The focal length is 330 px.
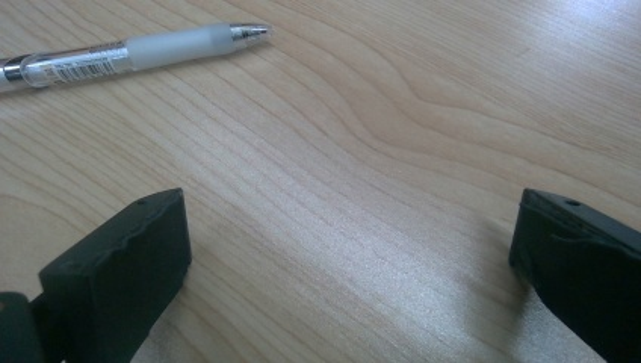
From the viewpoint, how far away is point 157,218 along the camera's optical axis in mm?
70

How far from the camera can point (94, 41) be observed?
137 millimetres

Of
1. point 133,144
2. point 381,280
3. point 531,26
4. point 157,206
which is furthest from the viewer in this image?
point 531,26

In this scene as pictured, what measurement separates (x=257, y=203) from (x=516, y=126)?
9.5 cm

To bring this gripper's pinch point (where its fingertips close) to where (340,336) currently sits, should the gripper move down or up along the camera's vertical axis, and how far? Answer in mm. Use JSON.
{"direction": "down", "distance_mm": 35}

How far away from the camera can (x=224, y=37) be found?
0.126m

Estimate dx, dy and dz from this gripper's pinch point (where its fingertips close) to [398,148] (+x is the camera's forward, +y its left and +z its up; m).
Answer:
(0.000, -0.018, 0.018)

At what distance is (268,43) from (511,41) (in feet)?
0.332

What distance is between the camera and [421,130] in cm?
11.6

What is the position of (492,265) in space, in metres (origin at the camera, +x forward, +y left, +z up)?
(0.095, -0.050, -0.025)

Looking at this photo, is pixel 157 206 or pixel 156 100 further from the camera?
pixel 156 100

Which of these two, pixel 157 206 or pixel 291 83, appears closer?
pixel 157 206

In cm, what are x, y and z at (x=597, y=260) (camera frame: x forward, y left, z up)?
(6.2, -5.3, -1.5)

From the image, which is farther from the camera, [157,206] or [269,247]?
[269,247]

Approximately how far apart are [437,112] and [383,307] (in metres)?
0.071

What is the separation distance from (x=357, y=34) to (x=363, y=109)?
0.040 meters

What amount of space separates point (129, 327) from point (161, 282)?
0.012 metres

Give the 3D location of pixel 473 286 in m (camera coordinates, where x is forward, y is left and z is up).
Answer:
(0.093, -0.044, -0.030)

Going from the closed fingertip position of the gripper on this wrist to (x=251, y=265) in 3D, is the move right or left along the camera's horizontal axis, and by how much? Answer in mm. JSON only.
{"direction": "left", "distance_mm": 29}

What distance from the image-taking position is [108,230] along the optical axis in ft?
0.207

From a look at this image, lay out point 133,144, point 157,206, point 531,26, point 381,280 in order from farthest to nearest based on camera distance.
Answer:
point 531,26 → point 133,144 → point 381,280 → point 157,206

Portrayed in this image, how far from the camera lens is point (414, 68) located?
12.9 centimetres

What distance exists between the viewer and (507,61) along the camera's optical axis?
0.429 feet

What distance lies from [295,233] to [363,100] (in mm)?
56

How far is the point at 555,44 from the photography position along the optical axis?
0.135 m

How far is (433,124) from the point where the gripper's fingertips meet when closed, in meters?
0.042

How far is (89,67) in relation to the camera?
120 mm
